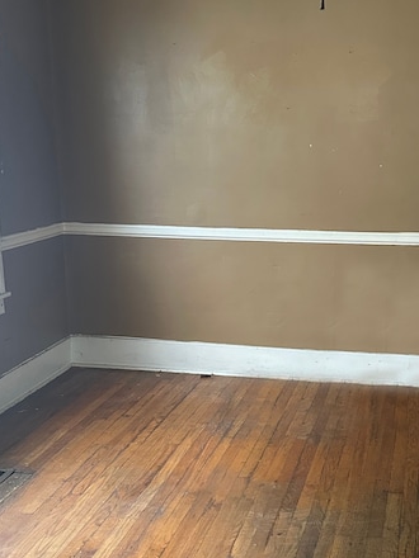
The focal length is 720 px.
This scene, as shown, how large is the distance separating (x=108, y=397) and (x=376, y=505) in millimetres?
1739

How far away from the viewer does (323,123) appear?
3.90 m

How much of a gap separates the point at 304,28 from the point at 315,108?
43 cm

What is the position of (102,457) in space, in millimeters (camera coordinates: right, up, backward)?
(-480, -807, -3329)

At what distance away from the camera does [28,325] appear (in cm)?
411

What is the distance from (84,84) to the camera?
13.9 ft

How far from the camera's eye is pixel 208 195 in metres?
4.17

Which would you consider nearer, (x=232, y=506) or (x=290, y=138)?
(x=232, y=506)

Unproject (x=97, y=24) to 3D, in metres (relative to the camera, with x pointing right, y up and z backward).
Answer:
(-0.63, 1.45, -4.15)

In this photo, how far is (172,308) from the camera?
14.3 feet

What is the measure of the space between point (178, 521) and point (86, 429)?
1007mm

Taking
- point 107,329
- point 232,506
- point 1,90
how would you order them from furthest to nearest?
1. point 107,329
2. point 1,90
3. point 232,506

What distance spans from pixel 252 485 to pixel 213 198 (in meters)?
1.76

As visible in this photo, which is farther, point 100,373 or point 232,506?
point 100,373

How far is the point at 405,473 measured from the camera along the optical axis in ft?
10.0

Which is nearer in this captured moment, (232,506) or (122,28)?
(232,506)

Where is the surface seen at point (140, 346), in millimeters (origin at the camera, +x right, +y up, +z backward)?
(-416, -414, -4459)

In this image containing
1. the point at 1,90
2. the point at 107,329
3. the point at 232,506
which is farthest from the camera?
the point at 107,329

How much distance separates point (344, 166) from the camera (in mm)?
3912

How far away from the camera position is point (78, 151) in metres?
4.32

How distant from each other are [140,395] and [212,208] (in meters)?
1.13

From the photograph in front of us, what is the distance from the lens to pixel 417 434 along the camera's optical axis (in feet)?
11.2

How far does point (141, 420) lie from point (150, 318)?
2.78 feet
